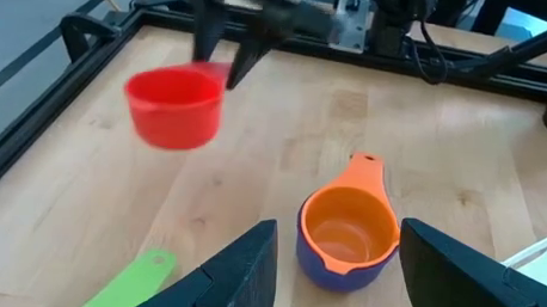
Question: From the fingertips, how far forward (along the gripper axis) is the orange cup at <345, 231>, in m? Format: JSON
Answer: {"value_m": 0.218}

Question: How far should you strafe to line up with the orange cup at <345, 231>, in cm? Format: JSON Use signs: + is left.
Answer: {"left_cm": -2.7}

